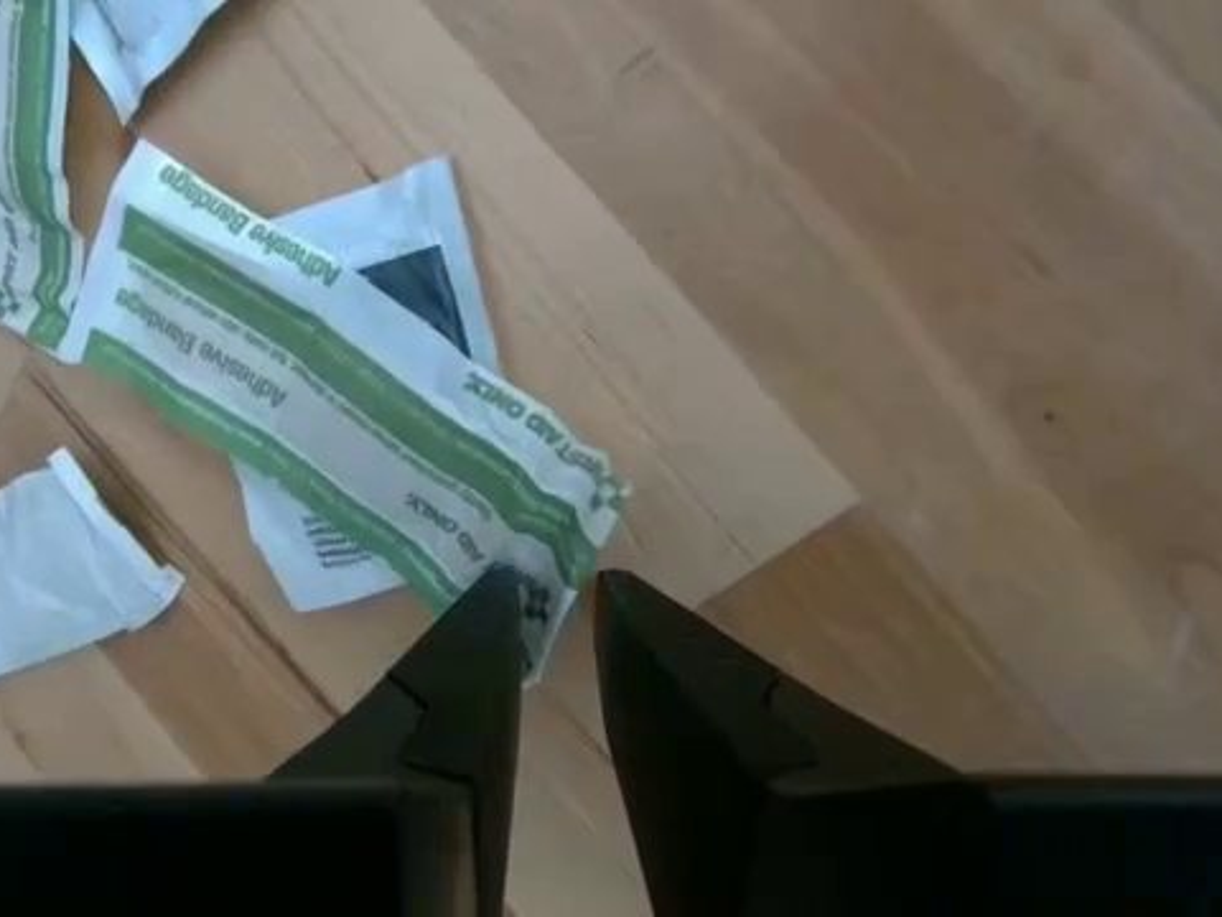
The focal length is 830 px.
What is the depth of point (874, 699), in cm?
9.6
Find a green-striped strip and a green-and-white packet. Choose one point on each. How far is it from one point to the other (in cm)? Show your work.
Green-striped strip: pixel (454, 449), depth ≈ 10.9 cm
Green-and-white packet: pixel (278, 357), depth ≈ 11.6 cm
Offset in the image plane ≈ 2.8 cm
Depth offset = 11.6 − 10.9 = 0.7 cm
Distance = √(offset in the image plane² + depth offset²) = √(2.8² + 0.7²) = 2.9 cm
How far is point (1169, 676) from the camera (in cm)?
8.2
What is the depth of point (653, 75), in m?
0.09
